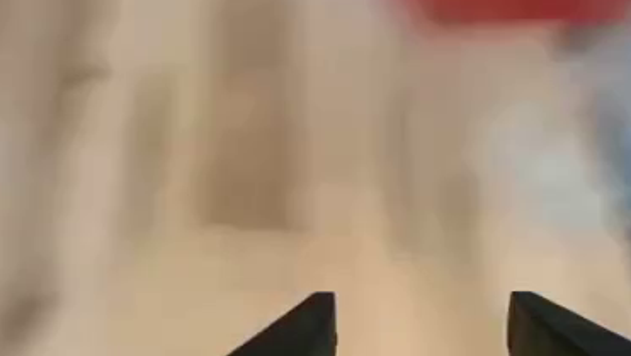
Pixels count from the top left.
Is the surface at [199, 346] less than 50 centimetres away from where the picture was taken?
yes
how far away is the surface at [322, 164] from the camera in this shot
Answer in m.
approximately 0.264 metres
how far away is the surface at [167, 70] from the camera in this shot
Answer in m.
approximately 0.270 metres
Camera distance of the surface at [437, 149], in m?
approximately 0.291 metres
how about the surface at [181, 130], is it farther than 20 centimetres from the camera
yes
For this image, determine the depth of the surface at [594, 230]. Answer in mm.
approximately 289 millimetres
